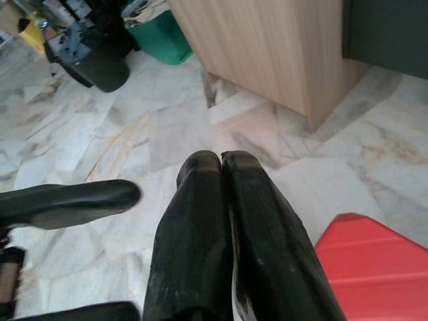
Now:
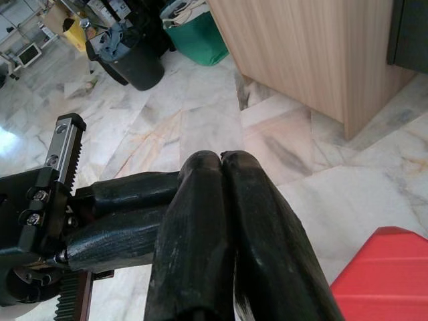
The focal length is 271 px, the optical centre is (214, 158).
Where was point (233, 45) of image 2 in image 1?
[197, 43]
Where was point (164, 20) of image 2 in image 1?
[125, 19]
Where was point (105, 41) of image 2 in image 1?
[65, 42]
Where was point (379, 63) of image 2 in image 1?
[335, 56]
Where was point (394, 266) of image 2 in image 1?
[351, 250]
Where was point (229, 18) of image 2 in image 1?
[189, 16]
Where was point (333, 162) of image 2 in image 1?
[299, 154]
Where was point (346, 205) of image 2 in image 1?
[313, 195]
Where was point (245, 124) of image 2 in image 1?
[213, 122]
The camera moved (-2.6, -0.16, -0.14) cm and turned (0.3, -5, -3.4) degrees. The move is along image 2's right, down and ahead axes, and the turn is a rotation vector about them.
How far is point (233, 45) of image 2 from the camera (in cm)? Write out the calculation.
Same point in image 1: (197, 43)
Lens distortion: small
Corrected for the turn = (197, 43) rotated by (-0.3, 5, 3.4) degrees = (227, 45)
Parallax in x = 227 - 233 = -6 px, too small to triangulate
Depth ~ 110.1 cm
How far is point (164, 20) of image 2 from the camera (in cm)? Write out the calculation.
Same point in image 1: (125, 19)
Lens distortion: small
Corrected for the turn = (125, 19) rotated by (-0.3, 5, 3.4) degrees = (159, 20)
Parallax in x = 159 - 164 = -5 px, too small to triangulate
Depth ~ 148.3 cm
